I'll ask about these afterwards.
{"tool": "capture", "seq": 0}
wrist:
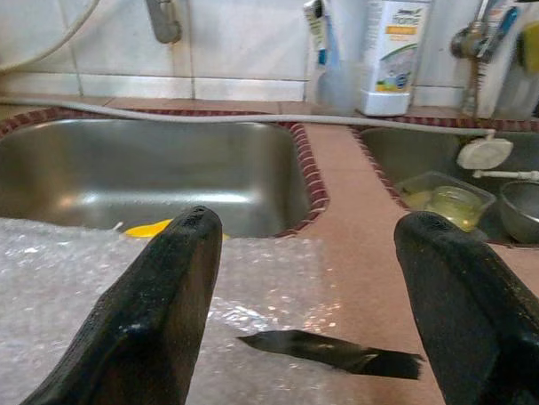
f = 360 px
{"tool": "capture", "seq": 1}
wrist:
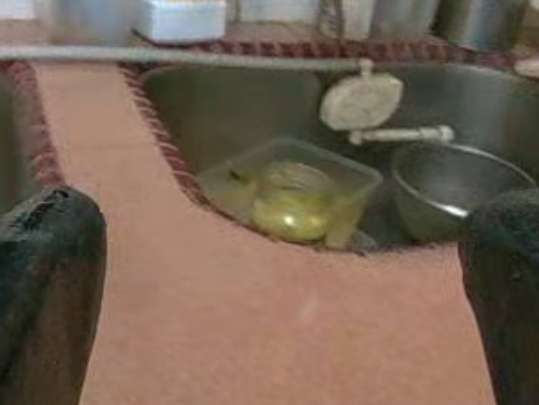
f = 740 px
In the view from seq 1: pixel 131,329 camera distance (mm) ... 294
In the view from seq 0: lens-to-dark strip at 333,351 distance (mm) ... 186
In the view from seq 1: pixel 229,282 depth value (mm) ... 332
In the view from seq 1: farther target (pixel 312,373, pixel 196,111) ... pixel 196,111
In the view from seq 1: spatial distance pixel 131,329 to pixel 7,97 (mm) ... 299
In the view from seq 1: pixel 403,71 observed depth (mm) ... 707
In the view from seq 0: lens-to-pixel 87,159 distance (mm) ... 571
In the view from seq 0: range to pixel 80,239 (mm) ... 231
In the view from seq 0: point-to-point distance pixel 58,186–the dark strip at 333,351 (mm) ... 535
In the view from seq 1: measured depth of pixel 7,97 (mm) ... 526
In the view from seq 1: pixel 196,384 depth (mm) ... 273
